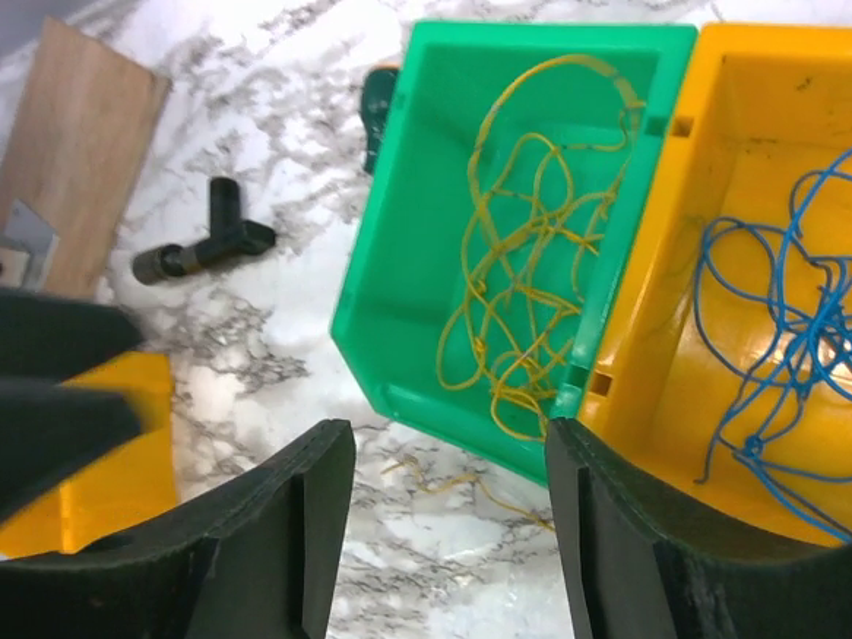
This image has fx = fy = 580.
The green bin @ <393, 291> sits 13.4 cm from the gripper's fingertips.
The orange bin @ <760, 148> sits 18.7 cm from the gripper's fingertips.
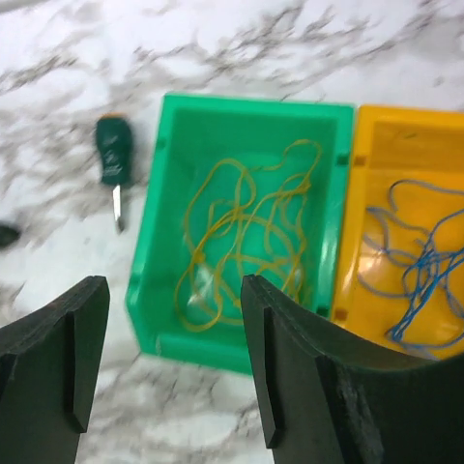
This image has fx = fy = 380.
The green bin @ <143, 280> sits 9.2 cm from the gripper's fingertips.
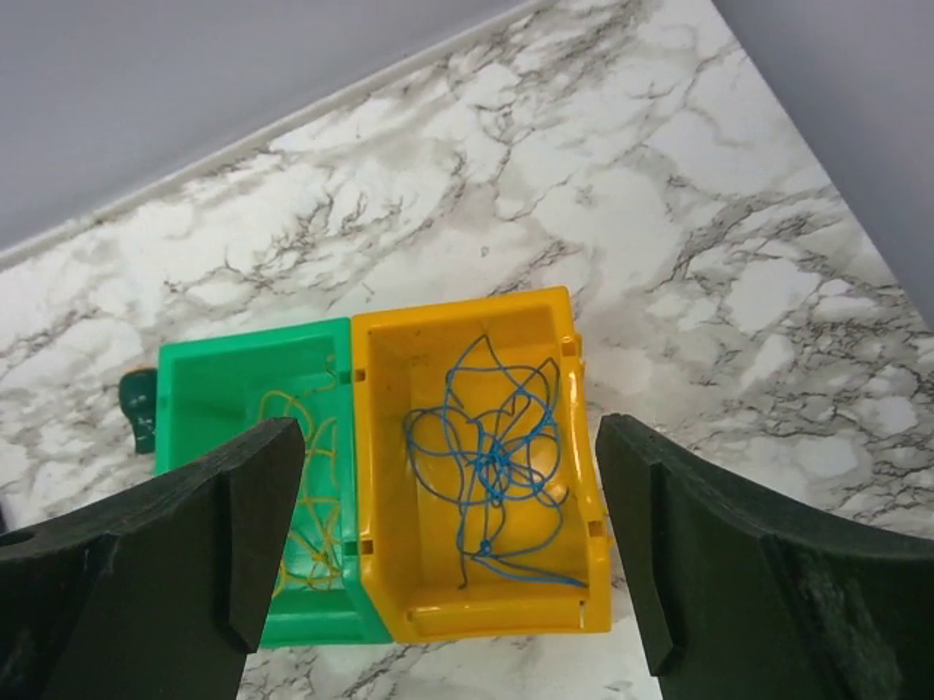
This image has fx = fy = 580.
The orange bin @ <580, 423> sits 14.7 cm from the gripper's fingertips.
